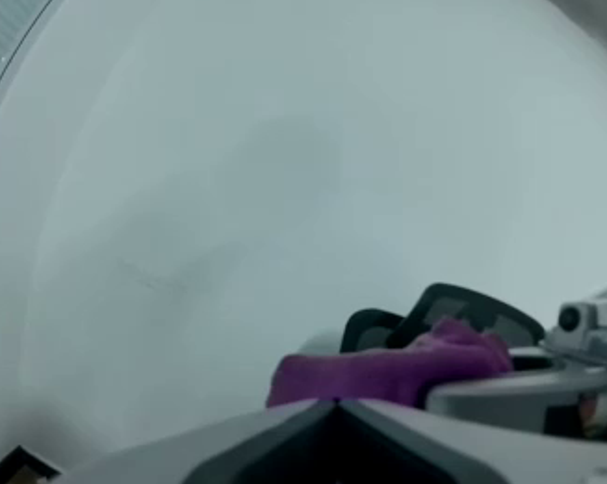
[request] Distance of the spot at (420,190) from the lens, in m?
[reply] Close to 0.802 m.
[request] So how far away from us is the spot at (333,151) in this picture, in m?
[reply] It's about 0.782 m away.
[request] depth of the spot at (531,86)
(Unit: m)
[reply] Somewhere near 0.889 m.
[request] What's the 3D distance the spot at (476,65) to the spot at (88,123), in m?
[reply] It's about 1.343 m.
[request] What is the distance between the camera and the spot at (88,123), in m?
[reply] Maybe 0.713 m.
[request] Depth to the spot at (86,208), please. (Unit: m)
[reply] It's about 0.705 m away.
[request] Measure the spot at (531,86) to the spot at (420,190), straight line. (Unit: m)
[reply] Estimated: 0.795 m.
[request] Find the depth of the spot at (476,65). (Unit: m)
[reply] 0.858 m.
